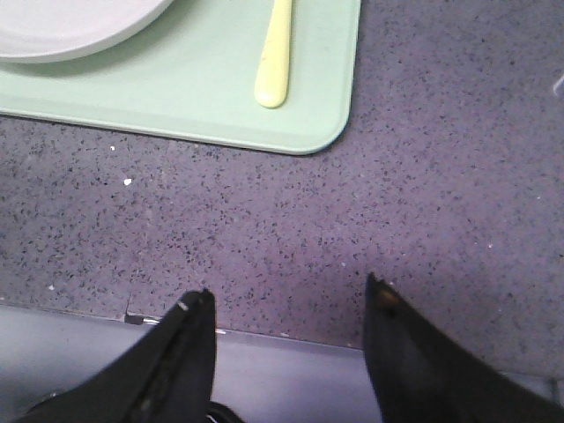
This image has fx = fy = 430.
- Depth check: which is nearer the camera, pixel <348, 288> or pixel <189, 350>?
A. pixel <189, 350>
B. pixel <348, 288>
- A.
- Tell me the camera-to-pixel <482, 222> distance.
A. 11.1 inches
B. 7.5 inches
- A.
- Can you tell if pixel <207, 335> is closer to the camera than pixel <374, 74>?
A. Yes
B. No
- A.
